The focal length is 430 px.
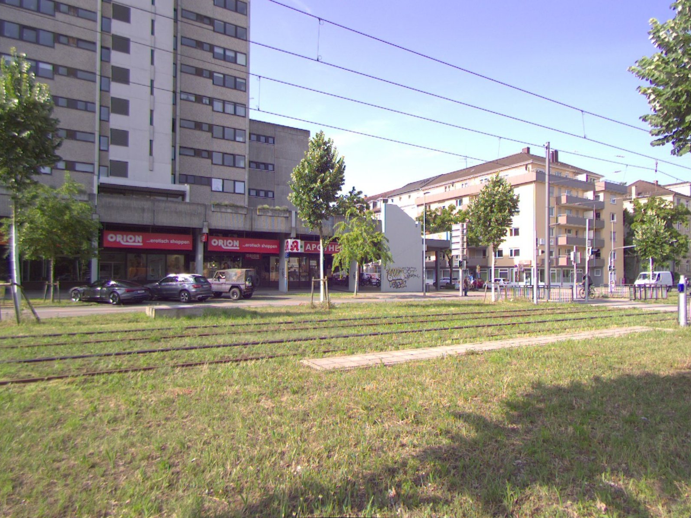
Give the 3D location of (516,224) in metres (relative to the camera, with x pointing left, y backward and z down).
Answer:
(-24.10, -60.09, -4.66)

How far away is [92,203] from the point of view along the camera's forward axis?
28366 mm

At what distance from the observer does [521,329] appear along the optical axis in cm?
1027

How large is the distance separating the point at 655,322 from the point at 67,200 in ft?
88.2

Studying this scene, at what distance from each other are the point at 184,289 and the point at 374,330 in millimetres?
19038

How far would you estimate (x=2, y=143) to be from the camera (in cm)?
1098

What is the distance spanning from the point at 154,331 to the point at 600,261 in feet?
226

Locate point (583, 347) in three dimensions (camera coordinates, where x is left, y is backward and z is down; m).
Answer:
(-4.05, -7.24, 1.44)

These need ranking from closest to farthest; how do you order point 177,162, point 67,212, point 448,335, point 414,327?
point 448,335 → point 414,327 → point 67,212 → point 177,162

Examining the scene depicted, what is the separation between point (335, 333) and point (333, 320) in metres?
2.64

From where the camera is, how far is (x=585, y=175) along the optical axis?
221ft

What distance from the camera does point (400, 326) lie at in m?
10.9

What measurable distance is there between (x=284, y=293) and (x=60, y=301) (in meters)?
13.8

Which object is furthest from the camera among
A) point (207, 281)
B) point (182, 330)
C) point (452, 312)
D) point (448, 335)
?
point (207, 281)

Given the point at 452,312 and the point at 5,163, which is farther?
the point at 452,312

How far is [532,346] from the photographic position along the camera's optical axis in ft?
24.7

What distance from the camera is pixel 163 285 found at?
26403 mm

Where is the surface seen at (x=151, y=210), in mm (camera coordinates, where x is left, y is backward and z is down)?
(13798, -30240, -3334)

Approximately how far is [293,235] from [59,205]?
23011 millimetres

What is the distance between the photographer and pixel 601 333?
951 cm

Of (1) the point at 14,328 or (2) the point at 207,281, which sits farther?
(2) the point at 207,281

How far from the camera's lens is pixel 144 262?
3631 cm

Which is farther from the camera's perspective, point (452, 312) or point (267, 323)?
point (452, 312)
